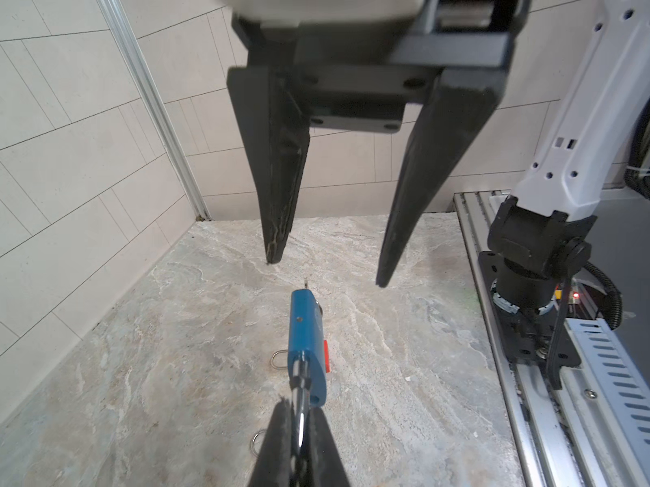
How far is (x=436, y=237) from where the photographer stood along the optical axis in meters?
0.58

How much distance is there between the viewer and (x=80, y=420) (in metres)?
0.36

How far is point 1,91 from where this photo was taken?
41.1 cm

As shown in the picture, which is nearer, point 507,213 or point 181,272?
point 507,213

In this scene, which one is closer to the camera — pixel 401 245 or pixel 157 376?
pixel 401 245

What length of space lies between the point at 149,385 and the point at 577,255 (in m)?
0.59

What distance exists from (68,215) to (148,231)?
0.619ft

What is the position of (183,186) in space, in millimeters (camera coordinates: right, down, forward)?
(-440, -164, 804)

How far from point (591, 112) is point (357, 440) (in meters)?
0.38

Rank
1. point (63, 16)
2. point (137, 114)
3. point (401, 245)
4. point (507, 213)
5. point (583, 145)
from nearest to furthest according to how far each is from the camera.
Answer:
point (401, 245) < point (583, 145) < point (507, 213) < point (63, 16) < point (137, 114)

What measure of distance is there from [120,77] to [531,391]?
0.94m

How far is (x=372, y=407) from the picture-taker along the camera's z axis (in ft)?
1.12

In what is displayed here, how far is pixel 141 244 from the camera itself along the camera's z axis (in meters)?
0.66

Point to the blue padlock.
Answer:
(306, 337)

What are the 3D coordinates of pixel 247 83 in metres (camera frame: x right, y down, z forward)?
(-0.030, -0.056, 0.104)

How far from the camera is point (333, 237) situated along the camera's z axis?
639mm

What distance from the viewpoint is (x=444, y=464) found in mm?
291

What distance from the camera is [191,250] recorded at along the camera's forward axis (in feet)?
2.27
